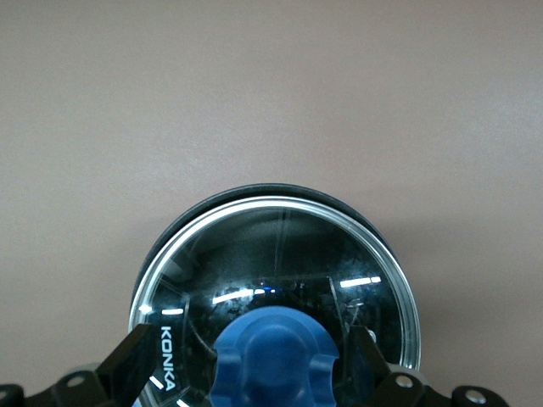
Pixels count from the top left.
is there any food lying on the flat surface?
no, none in view
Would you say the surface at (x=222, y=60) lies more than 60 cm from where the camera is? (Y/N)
N.
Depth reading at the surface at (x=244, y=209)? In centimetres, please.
Around 19.1 cm.
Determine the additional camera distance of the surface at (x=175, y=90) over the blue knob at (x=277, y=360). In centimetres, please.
Around 13.2 cm.
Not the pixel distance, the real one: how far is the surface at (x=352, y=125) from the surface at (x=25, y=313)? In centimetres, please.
Around 32.3 cm.
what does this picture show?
a round clear lid with a metal rim, a blue knob and the word konka on it, between two black gripper fingers against a plain beige surface.
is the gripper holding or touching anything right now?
it looks like the black jaws are around a round glass lid with a blue knob.
